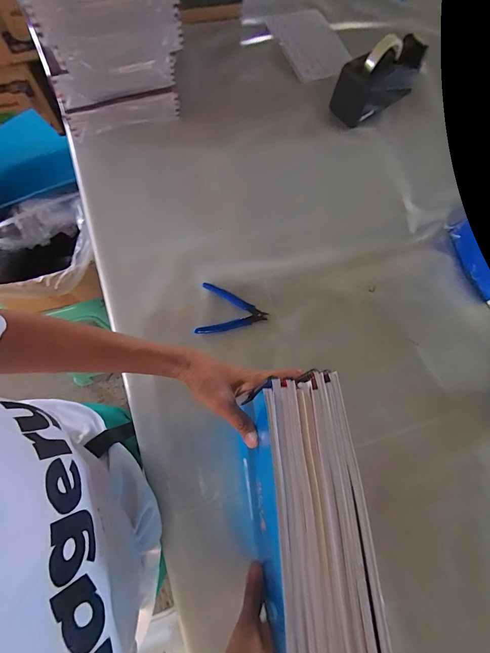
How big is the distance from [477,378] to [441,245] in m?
0.25

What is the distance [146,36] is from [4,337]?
1.633 feet

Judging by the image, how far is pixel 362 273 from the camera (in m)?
0.57

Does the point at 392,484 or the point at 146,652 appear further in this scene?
the point at 146,652

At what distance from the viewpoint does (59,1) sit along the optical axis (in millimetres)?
417

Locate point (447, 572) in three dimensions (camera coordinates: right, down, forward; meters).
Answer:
(0.273, 0.332, 0.440)

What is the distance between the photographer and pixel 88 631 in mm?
203

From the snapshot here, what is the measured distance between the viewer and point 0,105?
1.19 metres

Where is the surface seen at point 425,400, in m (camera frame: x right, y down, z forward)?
(0.285, 0.116, 0.512)

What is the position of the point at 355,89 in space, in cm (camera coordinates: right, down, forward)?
(20.6, -44.4, 61.0)

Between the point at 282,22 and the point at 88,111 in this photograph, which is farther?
the point at 282,22

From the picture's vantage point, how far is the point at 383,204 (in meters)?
0.61

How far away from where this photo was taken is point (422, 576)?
43.9 centimetres

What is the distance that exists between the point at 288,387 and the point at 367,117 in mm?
637

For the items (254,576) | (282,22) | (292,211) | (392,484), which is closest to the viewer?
(254,576)

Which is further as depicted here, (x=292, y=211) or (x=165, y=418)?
(x=292, y=211)

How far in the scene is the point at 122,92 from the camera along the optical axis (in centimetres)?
56.7

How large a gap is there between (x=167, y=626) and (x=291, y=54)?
45.56 inches

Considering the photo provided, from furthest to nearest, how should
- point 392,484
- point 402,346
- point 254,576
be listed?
point 402,346
point 392,484
point 254,576

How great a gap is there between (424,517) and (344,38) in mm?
967

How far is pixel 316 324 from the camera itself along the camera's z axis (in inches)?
21.46

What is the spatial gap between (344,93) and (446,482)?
27.08 inches

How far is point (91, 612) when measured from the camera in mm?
211
